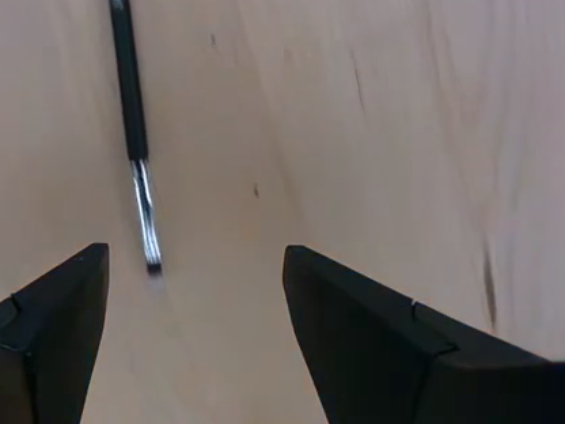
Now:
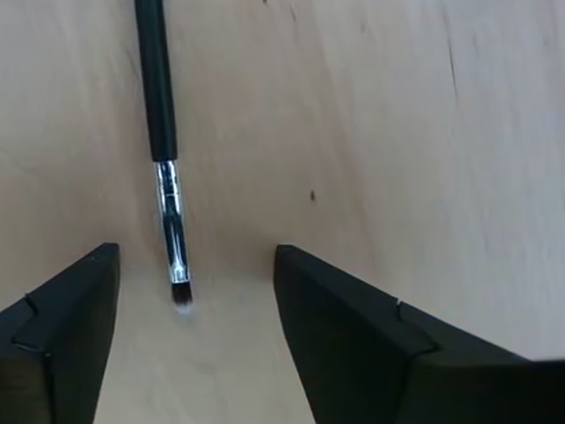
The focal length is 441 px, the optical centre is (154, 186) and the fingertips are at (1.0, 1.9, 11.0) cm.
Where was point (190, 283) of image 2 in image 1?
[161, 263]
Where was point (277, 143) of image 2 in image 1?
[225, 147]
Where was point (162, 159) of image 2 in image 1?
[136, 158]
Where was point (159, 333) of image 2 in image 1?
[138, 305]
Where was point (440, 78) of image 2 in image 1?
[350, 97]
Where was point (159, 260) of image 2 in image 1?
[136, 239]
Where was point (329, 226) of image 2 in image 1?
[269, 213]
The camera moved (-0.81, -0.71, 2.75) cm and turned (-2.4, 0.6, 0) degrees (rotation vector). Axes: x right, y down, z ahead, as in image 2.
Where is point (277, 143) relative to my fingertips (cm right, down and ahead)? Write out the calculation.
Same point in image 1: (225, 147)
Lens distortion: small
Without the rotation = (225, 147) rotated by (2.4, -0.6, 0) degrees = (221, 128)
Disparity in x = 221 - 277 = -56 px
Pixels from centre = 221 - 154 = 67 px
Depth = (focal length * move right - pixels from centre * move ahead) / disparity = (441 * (-0.81) - 67 * 2.75) / (-56) = (-357.21 - 184.25) / (-56) = -541.46 / (-56) = 9.7 cm
Right of the camera = (x - centre x) * depth / focal length = (277 - 154) * 9.7 / 441 = 2.7 cm
Down from the camera = (y - centre y) * depth / focal length = (143 - 186) * 9.7 / 441 = -0.9 cm
Offset = (right, down, depth) - fingertips = (2.7, -0.9, 9.7) - (1.0, 1.9, 11.0) = (1.7, -2.8, -1.3) cm
Would the fingertips close on that exact spot? no
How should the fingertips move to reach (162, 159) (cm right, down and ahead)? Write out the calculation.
Same point in image 1: (136, 158)
Lens distortion: small
Without the rotation = (136, 158) rotated by (2.4, -0.6, 0) degrees = (131, 139)
Disparity in x = 131 - 162 = -31 px
Pixels from centre = 131 - 154 = -23 px
Depth = (focal length * move right - pixels from centre * move ahead) / disparity = (441 * (-0.81) - (-23) * 2.75) / (-31) = (-357.21 - (-63.25)) / (-31) = -293.96 / (-31) = 9.5 cm
Right of the camera = (x - centre x) * depth / focal length = (162 - 154) * 9.5 / 441 = 0.2 cm
Down from the camera = (y - centre y) * depth / focal length = (159 - 186) * 9.5 / 441 = -0.6 cm
Offset = (right, down, depth) - fingertips = (0.2, -0.6, 9.5) - (1.0, 1.9, 11.0) = (-0.8, -2.5, -1.5) cm
Would the fingertips close on that exact spot? no
